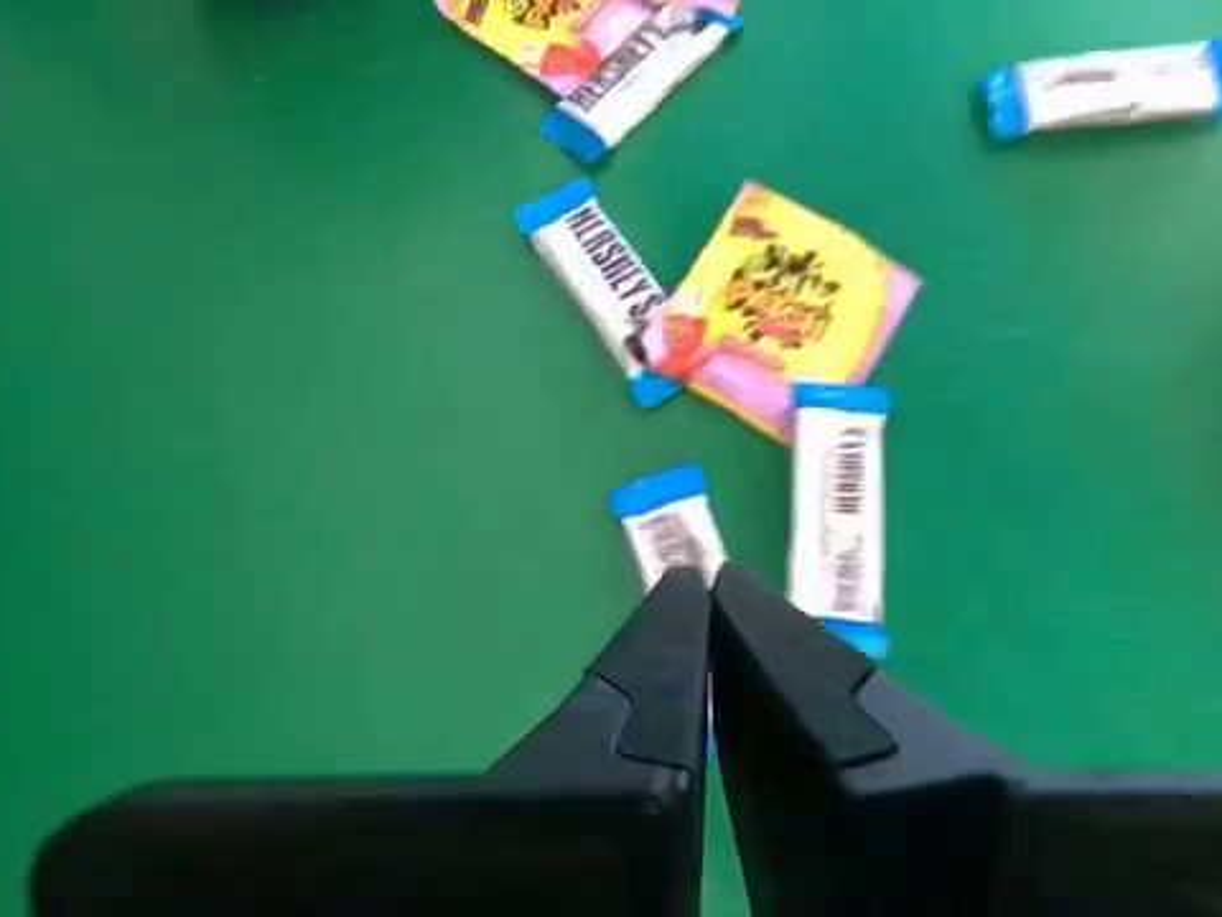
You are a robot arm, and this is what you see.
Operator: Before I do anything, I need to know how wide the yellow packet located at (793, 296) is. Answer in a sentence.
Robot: The real-world width of the yellow packet located at (793, 296) is close to 7.5 cm.
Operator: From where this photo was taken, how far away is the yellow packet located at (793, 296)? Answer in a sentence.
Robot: The yellow packet located at (793, 296) sits 29.8 cm from the camera.
